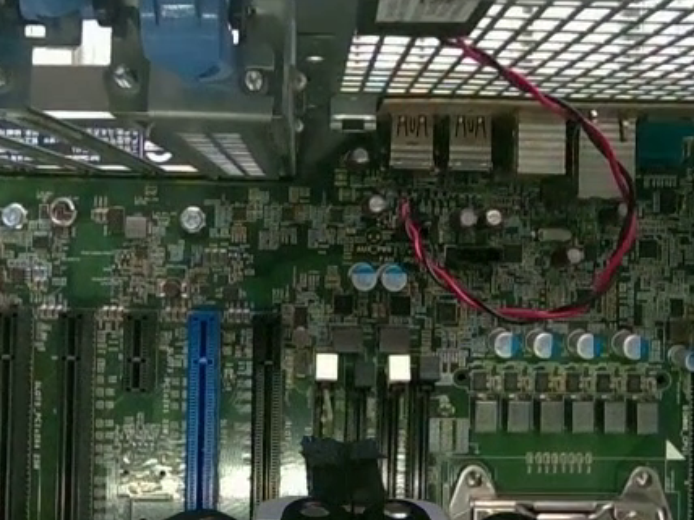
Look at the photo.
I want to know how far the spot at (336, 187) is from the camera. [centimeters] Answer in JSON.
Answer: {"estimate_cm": 20.9}
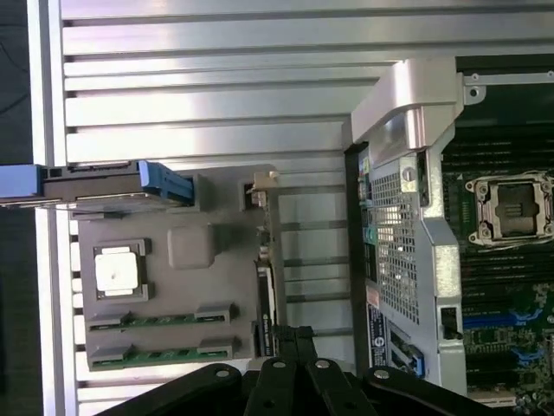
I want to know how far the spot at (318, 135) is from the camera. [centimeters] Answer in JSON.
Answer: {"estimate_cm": 38.2}
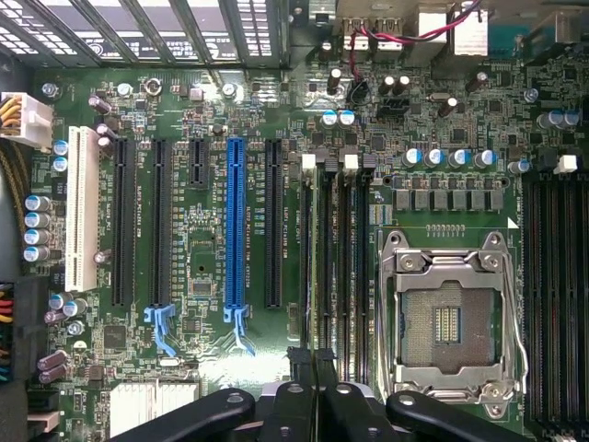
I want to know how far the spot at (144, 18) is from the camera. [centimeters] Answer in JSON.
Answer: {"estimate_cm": 16.0}
